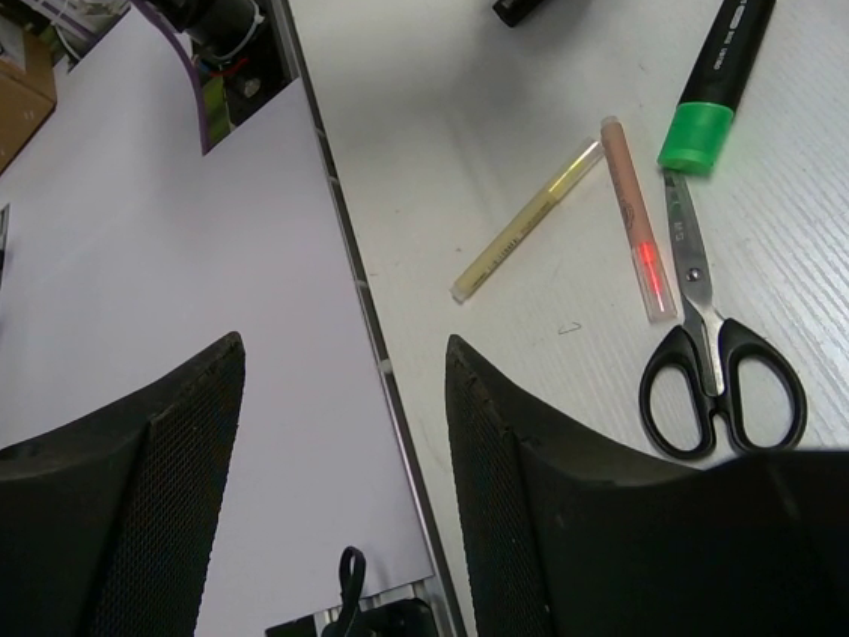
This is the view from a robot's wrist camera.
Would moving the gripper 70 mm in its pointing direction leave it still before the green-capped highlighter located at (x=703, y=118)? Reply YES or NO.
YES.

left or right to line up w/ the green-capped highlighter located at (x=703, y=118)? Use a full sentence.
Relative to my fingers, the green-capped highlighter located at (x=703, y=118) is on my right.

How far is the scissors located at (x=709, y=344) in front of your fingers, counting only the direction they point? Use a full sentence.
For the fingertips to be even with the scissors located at (x=709, y=344), the arm must advance 6.8 cm.

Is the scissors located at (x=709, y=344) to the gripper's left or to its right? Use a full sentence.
The side of the gripper that the scissors located at (x=709, y=344) is on is the right.

